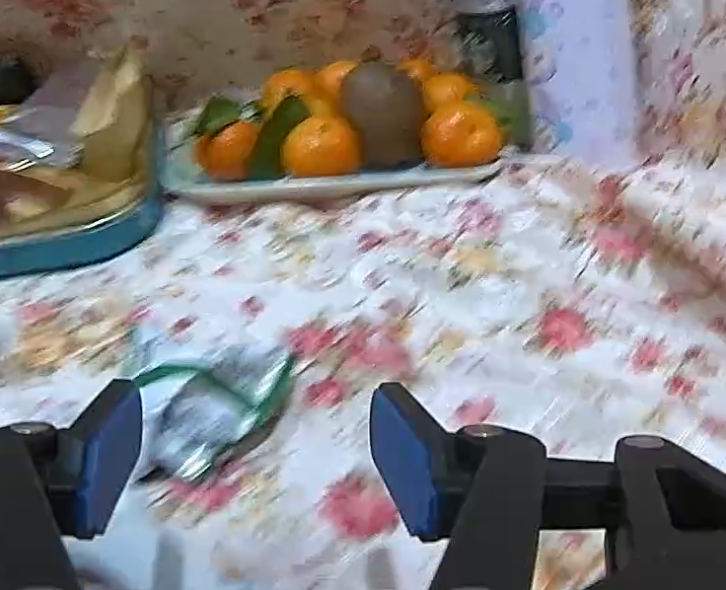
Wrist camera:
Input: How far apart are the surface at (x=576, y=226) and the surface at (x=215, y=80) in real space, point to point in metres? Use a full sentence.
Output: The direct distance between the surface at (x=576, y=226) and the surface at (x=215, y=80) works out to 0.281 m.
Input: How far apart are the surface at (x=418, y=278) and the surface at (x=415, y=470) in real space, point to point in metres? Use a full sentence.
Output: The direct distance between the surface at (x=418, y=278) and the surface at (x=415, y=470) works out to 0.226 m.
Input: How far apart are the surface at (x=175, y=557) and the surface at (x=317, y=294) in real space, point to point in metres? Use a full sentence.
Output: The direct distance between the surface at (x=175, y=557) and the surface at (x=317, y=294) works out to 0.142 m.
Input: which is deeper the surface at (x=415, y=470) or the surface at (x=418, y=278)
Use a full sentence.
Output: Depth comparison of the surface at (x=415, y=470) and the surface at (x=418, y=278): the farther is the surface at (x=418, y=278).
Input: The surface at (x=215, y=80) and the surface at (x=245, y=499): which one is nearer to the camera? Use a full sentence.
Output: The surface at (x=215, y=80) and the surface at (x=245, y=499) differ in depth, and the closer of them is the surface at (x=245, y=499).
Input: Guess how far the surface at (x=317, y=294) is from the lens. (Unit: metres) Use a full sentence.
Output: The camera is separated from the surface at (x=317, y=294) by 0.327 m.
